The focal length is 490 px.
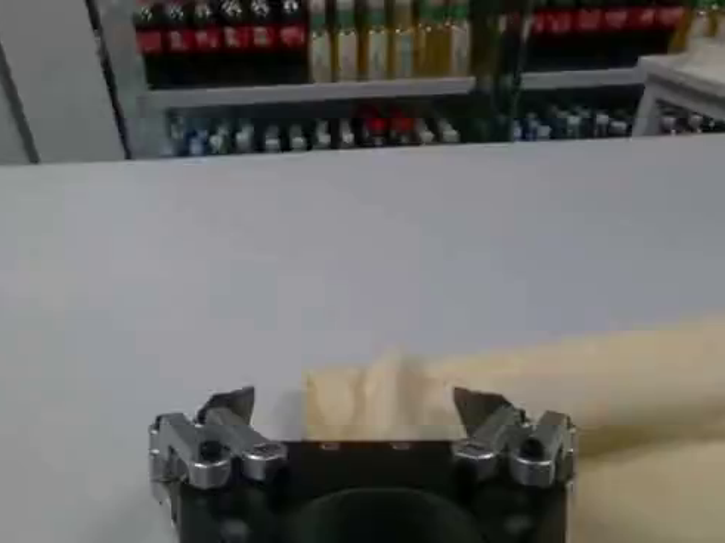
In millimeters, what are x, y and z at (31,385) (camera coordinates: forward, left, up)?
(266, 191, -66)

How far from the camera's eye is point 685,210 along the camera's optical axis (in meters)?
0.47

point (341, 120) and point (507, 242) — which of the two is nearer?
point (507, 242)

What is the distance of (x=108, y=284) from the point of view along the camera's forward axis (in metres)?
0.36

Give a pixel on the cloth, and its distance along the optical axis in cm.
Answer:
[622,384], 26.8 cm

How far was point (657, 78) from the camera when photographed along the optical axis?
3.785 ft

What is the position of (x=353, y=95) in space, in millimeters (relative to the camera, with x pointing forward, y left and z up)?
(1295, 26, 466)

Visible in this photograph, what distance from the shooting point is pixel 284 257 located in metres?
0.39

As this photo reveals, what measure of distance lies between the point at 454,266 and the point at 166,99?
1.13 meters

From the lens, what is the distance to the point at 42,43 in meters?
1.69

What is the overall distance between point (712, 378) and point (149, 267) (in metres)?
0.38

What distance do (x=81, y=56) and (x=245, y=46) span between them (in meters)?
0.93

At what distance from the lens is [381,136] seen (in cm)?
137.6

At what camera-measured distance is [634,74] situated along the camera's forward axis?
1.34 m

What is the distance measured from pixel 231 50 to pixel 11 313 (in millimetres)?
1102

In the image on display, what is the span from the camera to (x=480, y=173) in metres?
0.55

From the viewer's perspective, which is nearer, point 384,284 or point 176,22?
point 384,284

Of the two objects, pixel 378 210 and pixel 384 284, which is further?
pixel 378 210
